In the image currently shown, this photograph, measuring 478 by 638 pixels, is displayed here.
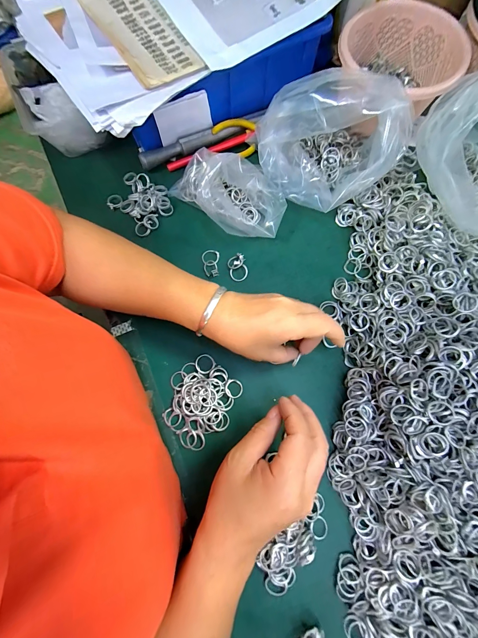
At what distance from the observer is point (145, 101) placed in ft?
0.991

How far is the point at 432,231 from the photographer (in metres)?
0.307

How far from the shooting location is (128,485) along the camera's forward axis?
0.201 m

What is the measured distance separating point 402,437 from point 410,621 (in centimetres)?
15.4

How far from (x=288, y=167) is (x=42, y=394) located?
360mm

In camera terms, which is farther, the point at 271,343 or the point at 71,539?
the point at 271,343

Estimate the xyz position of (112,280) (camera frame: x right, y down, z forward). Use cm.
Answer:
(-11.9, -3.7, 25.9)

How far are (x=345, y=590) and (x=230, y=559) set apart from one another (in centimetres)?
15.6

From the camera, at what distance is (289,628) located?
10.44 inches

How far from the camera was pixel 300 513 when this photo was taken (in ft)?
0.622

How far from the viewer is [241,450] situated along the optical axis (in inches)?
8.65

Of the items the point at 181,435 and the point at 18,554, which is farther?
the point at 181,435

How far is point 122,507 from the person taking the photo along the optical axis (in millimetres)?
188

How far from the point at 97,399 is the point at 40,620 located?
112 millimetres

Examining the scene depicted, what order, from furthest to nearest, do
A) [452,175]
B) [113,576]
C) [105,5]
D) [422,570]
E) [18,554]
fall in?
[105,5] > [452,175] > [422,570] > [113,576] > [18,554]

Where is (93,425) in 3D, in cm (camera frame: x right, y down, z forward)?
(-10.5, 7.6, 19.7)

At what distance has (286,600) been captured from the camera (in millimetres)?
271

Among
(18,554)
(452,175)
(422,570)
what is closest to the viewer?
(18,554)

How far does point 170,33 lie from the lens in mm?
323

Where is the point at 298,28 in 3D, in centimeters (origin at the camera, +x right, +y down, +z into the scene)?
(6.8, -33.6, 31.9)

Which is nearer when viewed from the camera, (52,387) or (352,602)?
(52,387)

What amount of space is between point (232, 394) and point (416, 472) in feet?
0.623

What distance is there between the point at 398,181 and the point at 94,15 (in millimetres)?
437
